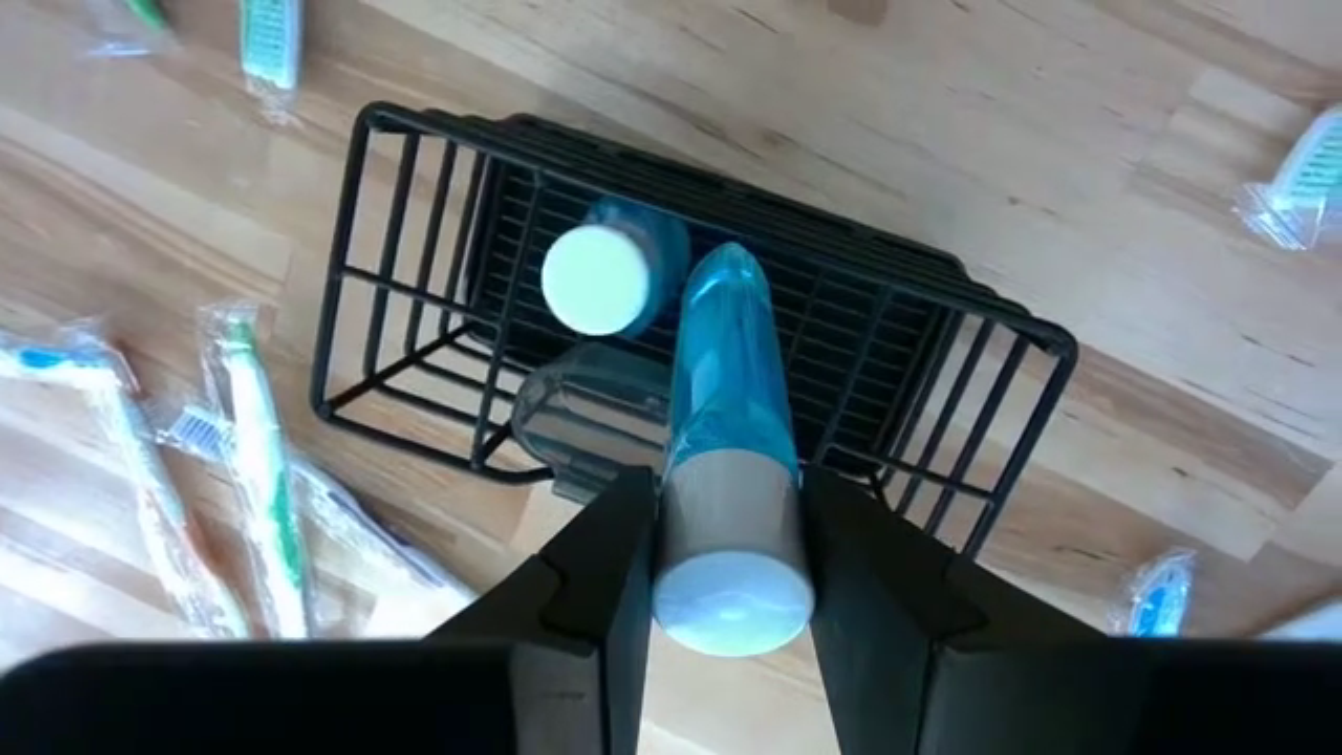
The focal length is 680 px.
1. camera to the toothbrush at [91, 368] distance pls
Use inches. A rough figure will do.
about 10 in
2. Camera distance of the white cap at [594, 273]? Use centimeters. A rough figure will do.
about 13 cm
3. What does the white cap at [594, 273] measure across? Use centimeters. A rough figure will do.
about 2 cm
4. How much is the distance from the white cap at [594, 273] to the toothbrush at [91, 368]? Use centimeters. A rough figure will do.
about 24 cm
